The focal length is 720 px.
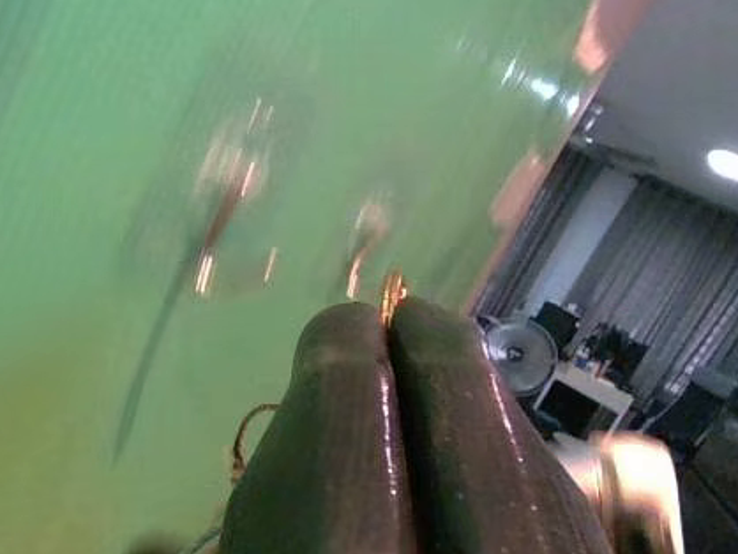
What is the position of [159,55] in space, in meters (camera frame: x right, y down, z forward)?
(-0.034, -0.036, 0.115)

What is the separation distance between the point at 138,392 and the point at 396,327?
0.091 meters

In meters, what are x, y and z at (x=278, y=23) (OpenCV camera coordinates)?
(-0.018, -0.049, 0.137)

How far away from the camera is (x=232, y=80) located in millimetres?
134

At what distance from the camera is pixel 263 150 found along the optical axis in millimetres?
154

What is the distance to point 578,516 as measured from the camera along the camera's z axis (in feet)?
0.206

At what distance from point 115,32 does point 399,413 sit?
0.073 meters

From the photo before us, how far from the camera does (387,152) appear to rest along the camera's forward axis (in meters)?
0.211

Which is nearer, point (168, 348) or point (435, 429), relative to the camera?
point (435, 429)

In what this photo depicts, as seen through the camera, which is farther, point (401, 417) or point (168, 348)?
point (168, 348)

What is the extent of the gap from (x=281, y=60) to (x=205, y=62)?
0.022 metres

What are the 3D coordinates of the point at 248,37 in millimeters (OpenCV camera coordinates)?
(-22, -44, 132)

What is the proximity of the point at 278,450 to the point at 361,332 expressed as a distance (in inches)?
0.79

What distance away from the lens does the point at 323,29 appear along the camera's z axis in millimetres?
151

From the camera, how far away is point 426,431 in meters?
0.067

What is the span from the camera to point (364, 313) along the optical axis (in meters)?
0.089

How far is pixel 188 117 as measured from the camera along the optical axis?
5.06 inches

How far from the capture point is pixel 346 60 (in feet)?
0.540

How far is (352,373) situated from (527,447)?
0.060 ft
